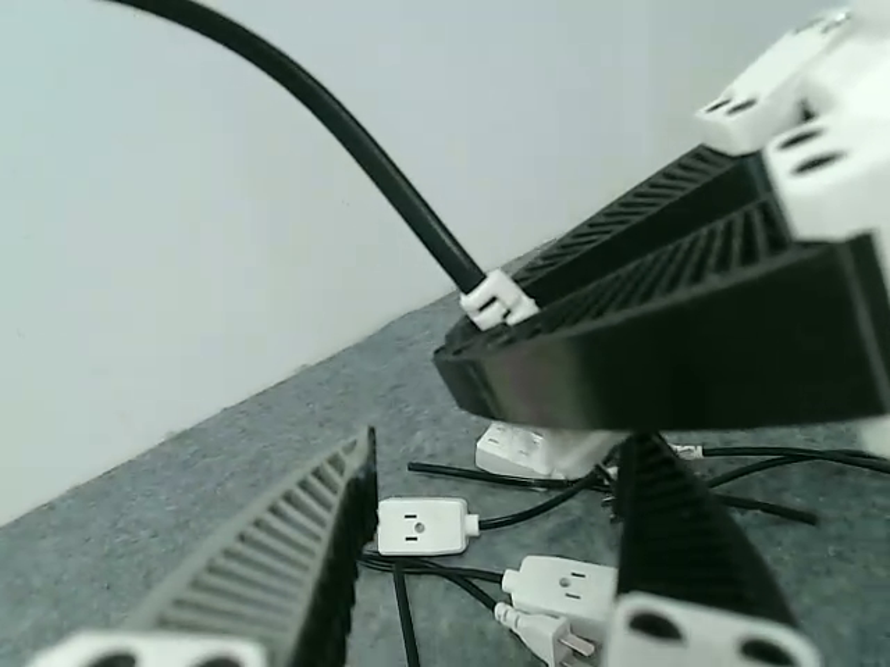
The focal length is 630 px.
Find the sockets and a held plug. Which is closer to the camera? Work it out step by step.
Sockets: at (426, 527), depth ≈ 34.5 cm
Held plug: at (495, 299), depth ≈ 12.3 cm
Comparison: 12.3 < 34.5
Closer to the camera: held plug
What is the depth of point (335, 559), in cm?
9.2
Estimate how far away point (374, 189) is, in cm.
56.1
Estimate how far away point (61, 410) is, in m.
0.457
